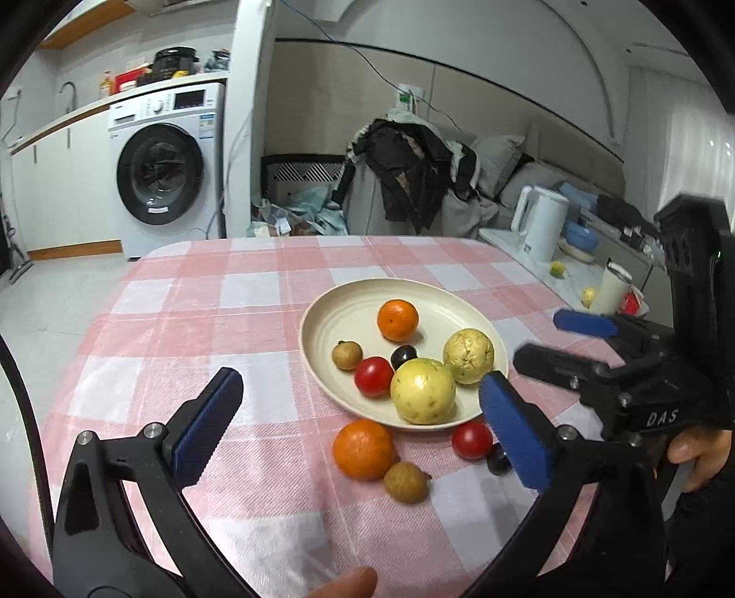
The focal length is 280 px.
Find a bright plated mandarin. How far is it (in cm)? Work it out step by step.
Location: (398, 320)
Edge pixels: (376, 321), (419, 321)
Apparent size = 419 − 376 = 43 px
Real size ≈ 4.1 cm
Depth = focal length × real size ÷ apparent size = 280 × 4.1 ÷ 43 = 26.7 cm
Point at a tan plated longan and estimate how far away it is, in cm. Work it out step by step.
Location: (347, 354)
Edge pixels: (331, 356), (363, 356)
Apparent size = 363 − 331 = 32 px
Real size ≈ 2.7 cm
Depth = focal length × real size ÷ apparent size = 280 × 2.7 ÷ 32 = 23.6 cm
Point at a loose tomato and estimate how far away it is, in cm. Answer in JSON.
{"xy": [472, 439], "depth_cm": 16.9}
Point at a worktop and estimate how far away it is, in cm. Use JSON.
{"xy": [184, 322], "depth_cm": 26.6}
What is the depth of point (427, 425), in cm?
17.5
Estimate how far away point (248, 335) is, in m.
0.269
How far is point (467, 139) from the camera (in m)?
1.743
